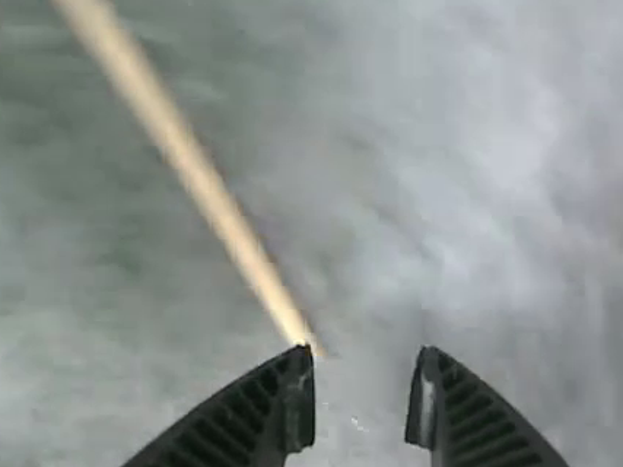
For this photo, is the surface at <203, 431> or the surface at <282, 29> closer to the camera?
the surface at <203, 431>
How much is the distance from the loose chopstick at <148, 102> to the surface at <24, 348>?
75 mm
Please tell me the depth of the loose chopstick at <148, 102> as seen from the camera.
166 mm
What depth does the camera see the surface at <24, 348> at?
184 mm
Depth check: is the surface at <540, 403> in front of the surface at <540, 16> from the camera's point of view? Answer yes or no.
no
